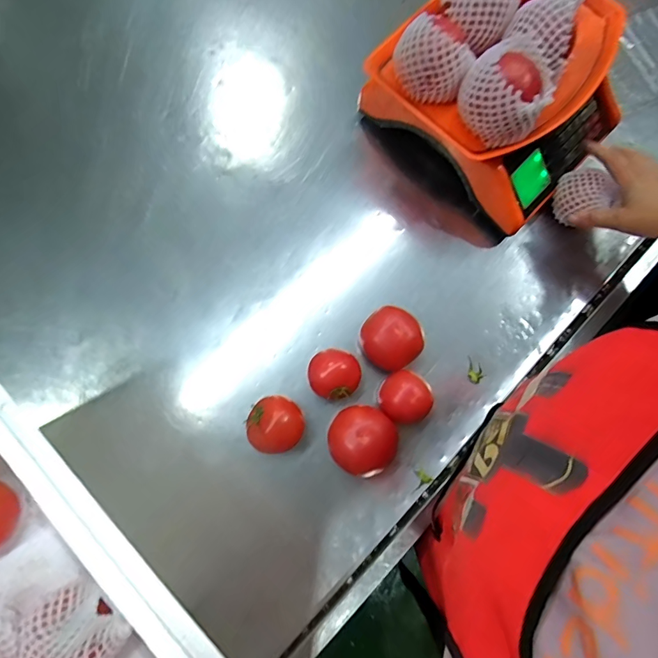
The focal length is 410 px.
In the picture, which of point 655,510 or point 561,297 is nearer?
point 655,510

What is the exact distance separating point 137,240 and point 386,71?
0.394 meters

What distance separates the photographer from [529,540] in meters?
0.216

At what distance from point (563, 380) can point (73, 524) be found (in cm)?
35.7

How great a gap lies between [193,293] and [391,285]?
27.4 centimetres

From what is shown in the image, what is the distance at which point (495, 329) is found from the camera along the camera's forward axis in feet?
1.819

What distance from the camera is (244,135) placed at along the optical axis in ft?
1.985

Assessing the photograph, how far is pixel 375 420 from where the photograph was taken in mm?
482

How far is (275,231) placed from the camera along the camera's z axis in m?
0.577

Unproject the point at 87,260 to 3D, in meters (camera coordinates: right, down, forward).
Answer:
(-0.340, -0.097, 0.571)

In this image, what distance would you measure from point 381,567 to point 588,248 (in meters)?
0.517

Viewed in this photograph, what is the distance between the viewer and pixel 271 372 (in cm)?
54.4

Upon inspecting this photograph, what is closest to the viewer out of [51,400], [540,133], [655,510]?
[655,510]

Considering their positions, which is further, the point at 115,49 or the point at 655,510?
the point at 115,49

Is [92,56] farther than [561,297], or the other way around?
[92,56]

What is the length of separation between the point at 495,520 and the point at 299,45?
696 mm

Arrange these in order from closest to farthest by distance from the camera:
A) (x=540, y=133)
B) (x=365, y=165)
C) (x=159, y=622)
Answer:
(x=159, y=622) → (x=540, y=133) → (x=365, y=165)

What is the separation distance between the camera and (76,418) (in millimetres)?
521

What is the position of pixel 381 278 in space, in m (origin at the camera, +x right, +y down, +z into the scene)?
(0.072, -0.070, 0.561)

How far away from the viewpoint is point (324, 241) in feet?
1.903

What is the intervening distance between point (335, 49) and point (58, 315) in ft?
1.879

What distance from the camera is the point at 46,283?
1.857 ft

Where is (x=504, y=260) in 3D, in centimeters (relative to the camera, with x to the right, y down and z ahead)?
(25.0, -9.8, 57.8)
